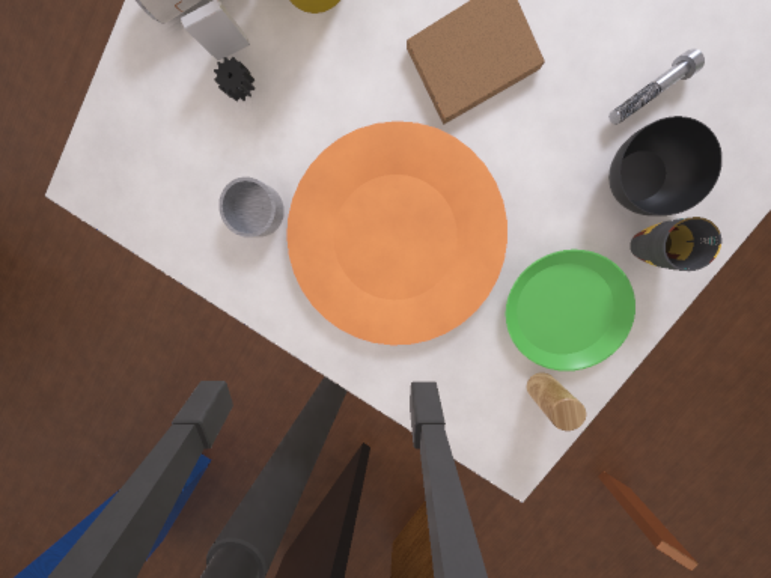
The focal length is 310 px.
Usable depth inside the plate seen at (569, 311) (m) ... 0.011 metres
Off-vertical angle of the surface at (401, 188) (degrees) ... 90 deg
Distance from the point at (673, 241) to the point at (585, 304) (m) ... 0.109 metres
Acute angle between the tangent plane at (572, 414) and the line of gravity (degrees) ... 90 deg
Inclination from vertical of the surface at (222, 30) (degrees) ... 0 deg
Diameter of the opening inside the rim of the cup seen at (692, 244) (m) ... 0.048 metres
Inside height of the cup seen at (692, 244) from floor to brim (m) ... 0.056 metres
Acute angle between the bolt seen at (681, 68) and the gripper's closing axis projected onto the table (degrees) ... 37 deg
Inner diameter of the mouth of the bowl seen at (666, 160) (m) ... 0.091 metres
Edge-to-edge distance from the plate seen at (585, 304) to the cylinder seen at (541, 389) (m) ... 0.010 metres
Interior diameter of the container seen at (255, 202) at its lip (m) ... 0.059 metres
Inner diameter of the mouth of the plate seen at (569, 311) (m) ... 0.140 metres
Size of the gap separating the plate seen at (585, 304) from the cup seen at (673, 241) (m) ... 0.021 metres
